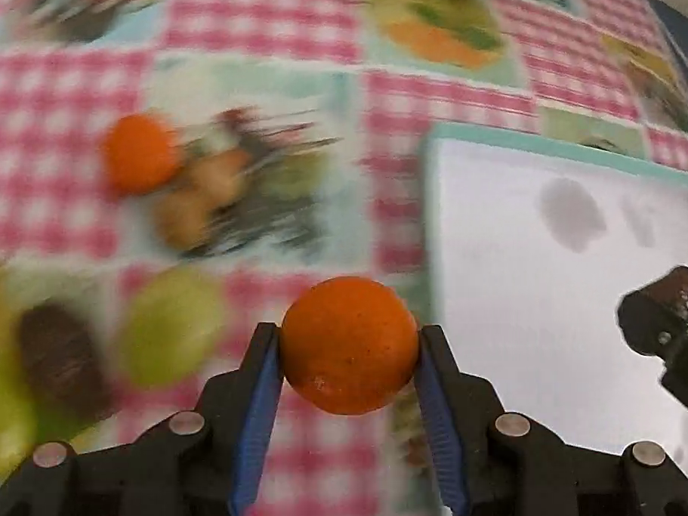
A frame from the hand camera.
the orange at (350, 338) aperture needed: 3.3 centimeters.
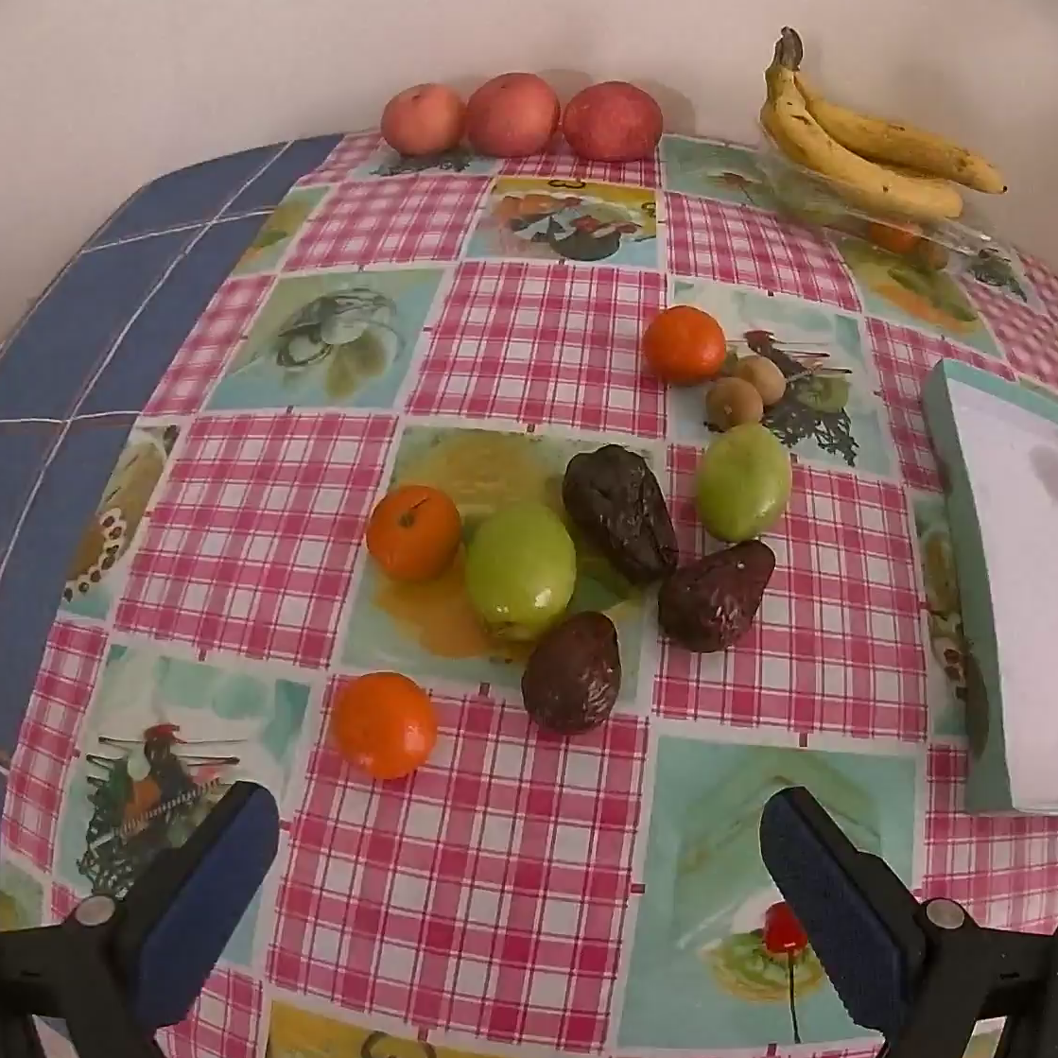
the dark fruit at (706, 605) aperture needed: 3.1 centimeters.
